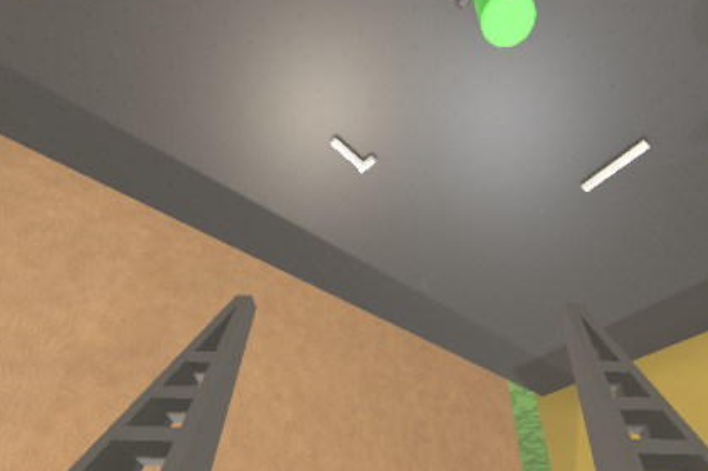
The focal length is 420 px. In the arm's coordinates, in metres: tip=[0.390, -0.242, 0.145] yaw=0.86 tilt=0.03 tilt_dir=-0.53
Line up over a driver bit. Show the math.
Driver bit: pixel (616, 165)
Going straight down, the gripper lands at: (412, 26)
Gap right in the picture ≈ 0.170 m
Gap up in the picture ≈ -0.102 m
Picture right, in the arm's axes = (cos(yaw), sin(yaw)) = (cos(0.86), sin(0.86)) = (0.652, 0.758)
Picture up, in the arm's axes = (-sin(yaw), cos(yaw)) = (-0.758, 0.652)
Move = gap right · picture right + gap up · picture up = 0.170 · (0.652, 0.758) + (-0.102) · (-0.758, 0.652) = (0.188, 0.062) m
Target = tip + move = (0.390, -0.242) + (0.188, 0.062) = (0.578, -0.180) m
Length of the move = √(0.188² + 0.062²) = 0.198 m
Lined up before moving (within 0.02 m)? 0.198 ≥ 0.02, so no
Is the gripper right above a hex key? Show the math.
Hex key: pixel (354, 157)
Going straight down, the gripper lands at: (412, 26)
Gap right in the picture ≈ -0.046 m
Gap up in the picture ≈ -0.099 m
Picture right, in the arm's axes = (cos(yaw), sin(yaw)) = (cos(0.86), sin(0.86)) = (0.652, 0.758)
Picture up, in the arm's axes = (-sin(yaw), cos(yaw)) = (-0.758, 0.652)
Move = gap right · picture right + gap up · picture up = -0.046 · (0.652, 0.758) + (-0.099) · (-0.758, 0.652) = (0.045, -0.099) m
Target = tip + move = (0.390, -0.242) + (0.045, -0.099) = (0.435, -0.341) m
Length of the move = √(0.045² + (-0.099)²) = 0.109 m
Lined up (within 0.02 m)? 0.109 ≥ 0.02, so no
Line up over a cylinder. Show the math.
Cylinder: pixel (503, 7)
Going straight down, the gripper lands at: (412, 26)
Gap right in the picture ≈ 0.049 m
Gap up in the picture ≈ 0.026 m
Picture right, in the arm's axes = (cos(yaw), sin(yaw)) = (cos(0.86), sin(0.86)) = (0.652, 0.758)
Picture up, in the arm's axes = (-sin(yaw), cos(yaw)) = (-0.758, 0.652)
Move = gap right · picture right + gap up · picture up = 0.049 · (0.652, 0.758) + 0.026 · (-0.758, 0.652) = (0.012, 0.054) m
Target = tip + move = (0.390, -0.242) + (0.012, 0.054) = (0.402, -0.188) m
Length of the move = √(0.012² + 0.054²) = 0.055 m
Lined up before moving (within 0.02 m)? 0.055 ≥ 0.02, so no
